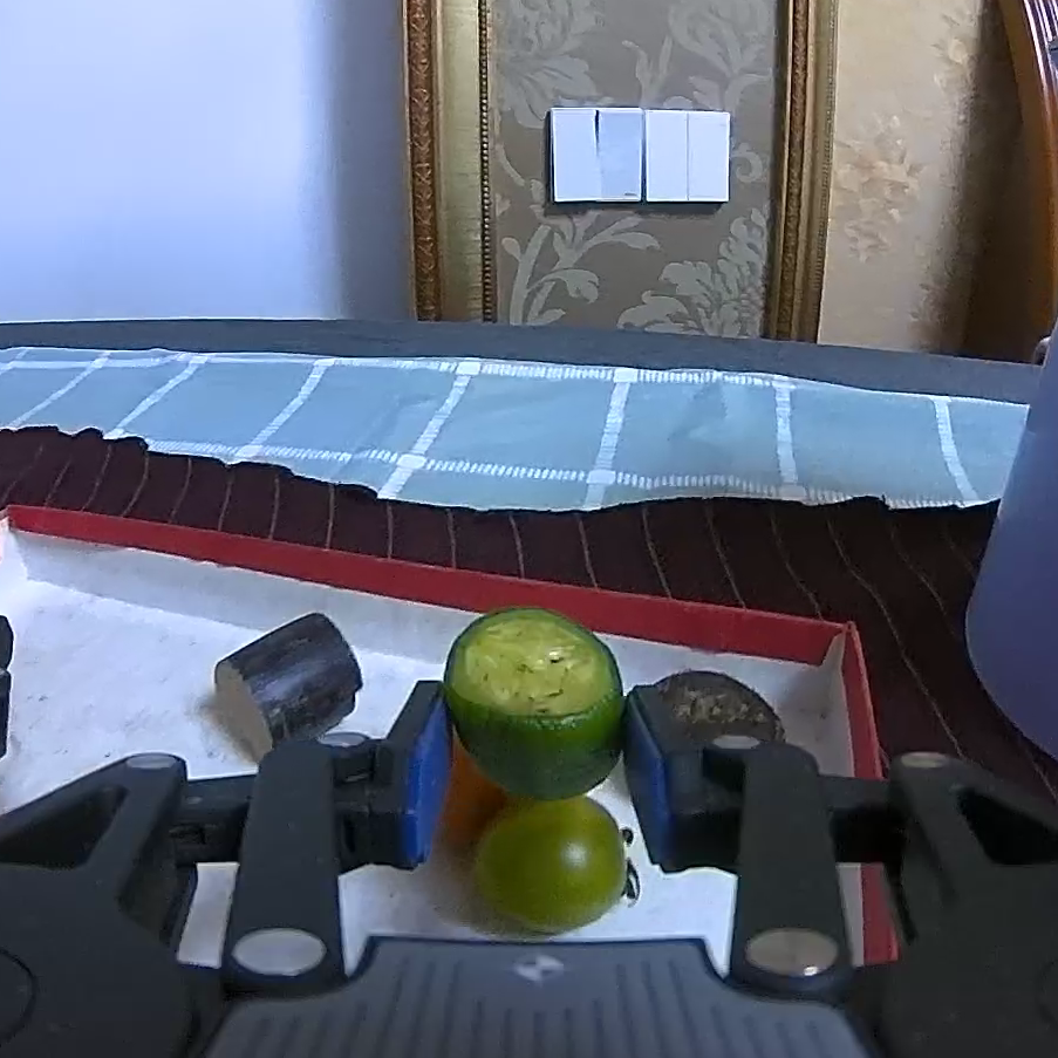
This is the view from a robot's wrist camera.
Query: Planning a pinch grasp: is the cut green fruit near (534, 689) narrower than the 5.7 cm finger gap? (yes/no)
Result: Yes
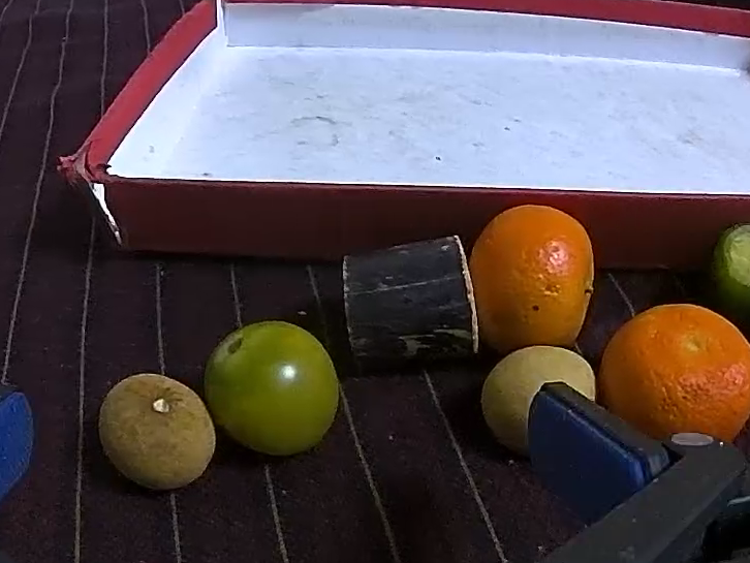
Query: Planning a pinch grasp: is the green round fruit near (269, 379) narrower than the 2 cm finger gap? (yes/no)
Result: No
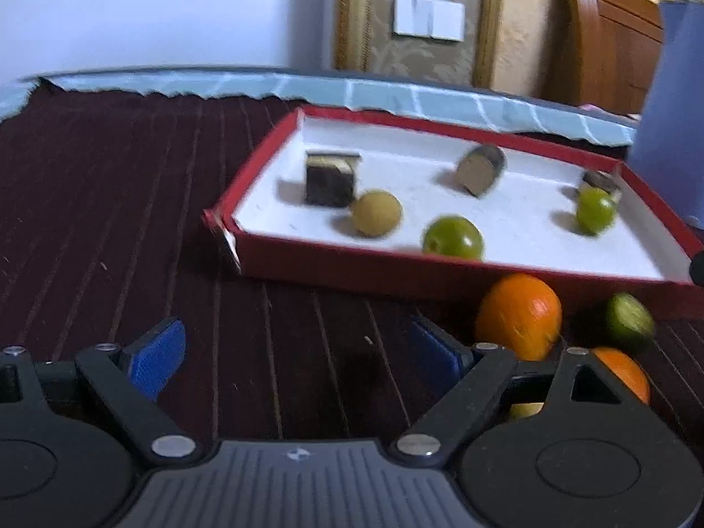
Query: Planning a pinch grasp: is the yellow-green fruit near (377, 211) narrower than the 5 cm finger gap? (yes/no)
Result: Yes
